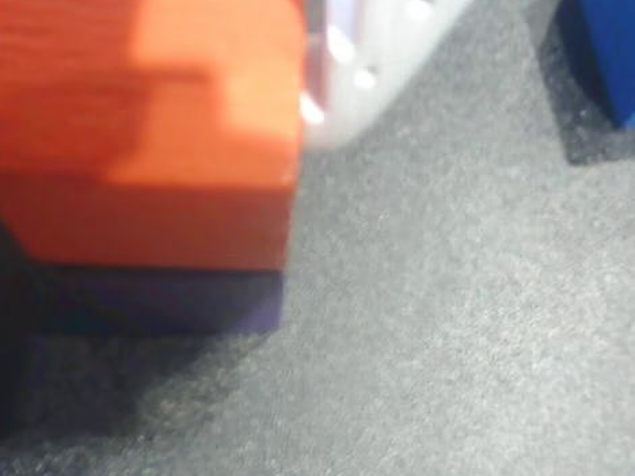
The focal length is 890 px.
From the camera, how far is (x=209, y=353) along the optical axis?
7.8cm

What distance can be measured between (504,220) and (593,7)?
0.081 ft

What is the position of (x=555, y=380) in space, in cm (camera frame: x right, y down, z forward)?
(2.1, 1.3, 7.7)

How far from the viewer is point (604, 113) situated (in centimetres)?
8.7

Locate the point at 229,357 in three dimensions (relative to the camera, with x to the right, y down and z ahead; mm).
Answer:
(-8, 10, 78)

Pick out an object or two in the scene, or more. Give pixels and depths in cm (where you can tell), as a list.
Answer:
- orange cube [147, 99]
- dark purple cube [174, 304]: 7.8 cm

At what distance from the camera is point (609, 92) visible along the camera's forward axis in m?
0.09

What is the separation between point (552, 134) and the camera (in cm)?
8.6

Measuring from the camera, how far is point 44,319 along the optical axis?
7.8 cm

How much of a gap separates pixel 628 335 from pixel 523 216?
0.57 inches

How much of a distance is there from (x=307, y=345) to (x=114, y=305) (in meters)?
0.02

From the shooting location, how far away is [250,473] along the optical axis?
7.4 cm

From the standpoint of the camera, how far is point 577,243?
82 millimetres

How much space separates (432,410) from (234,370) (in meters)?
0.02

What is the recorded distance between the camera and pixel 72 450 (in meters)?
0.07
